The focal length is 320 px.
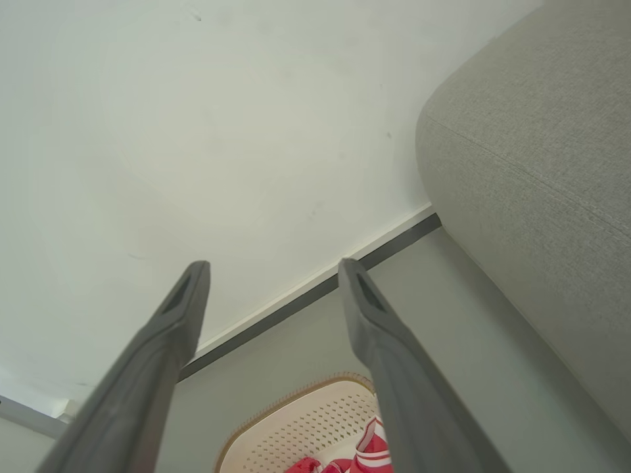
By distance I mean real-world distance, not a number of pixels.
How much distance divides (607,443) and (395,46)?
59.3 cm

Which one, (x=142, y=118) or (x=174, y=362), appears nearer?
(x=174, y=362)

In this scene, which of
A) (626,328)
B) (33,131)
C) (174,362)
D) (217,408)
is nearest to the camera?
(174,362)

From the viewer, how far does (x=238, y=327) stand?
2.647 feet

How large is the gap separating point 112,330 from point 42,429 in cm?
30.6

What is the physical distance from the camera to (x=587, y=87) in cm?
27.5

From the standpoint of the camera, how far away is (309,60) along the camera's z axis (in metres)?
0.512

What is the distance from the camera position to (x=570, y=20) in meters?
0.335

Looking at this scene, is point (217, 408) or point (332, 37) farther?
point (217, 408)

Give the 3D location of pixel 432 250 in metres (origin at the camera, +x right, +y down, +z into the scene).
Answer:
(0.247, 0.030, 0.713)

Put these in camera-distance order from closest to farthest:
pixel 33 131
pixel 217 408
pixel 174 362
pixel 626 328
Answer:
pixel 174 362 → pixel 626 328 → pixel 33 131 → pixel 217 408

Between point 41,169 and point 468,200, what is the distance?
0.667m

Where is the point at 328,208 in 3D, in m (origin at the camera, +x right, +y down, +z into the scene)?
(0.027, -0.057, 0.669)

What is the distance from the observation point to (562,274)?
26.1 cm

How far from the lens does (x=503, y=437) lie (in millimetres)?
439

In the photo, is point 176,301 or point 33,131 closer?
point 176,301

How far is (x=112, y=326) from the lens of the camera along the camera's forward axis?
724 millimetres

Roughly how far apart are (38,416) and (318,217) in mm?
832

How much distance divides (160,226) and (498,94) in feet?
1.896

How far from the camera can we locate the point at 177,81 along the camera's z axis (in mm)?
490

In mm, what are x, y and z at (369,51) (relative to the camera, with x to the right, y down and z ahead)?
(86, -295, 522)

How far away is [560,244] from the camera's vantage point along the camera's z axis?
0.259 meters

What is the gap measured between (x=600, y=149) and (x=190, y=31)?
505 millimetres
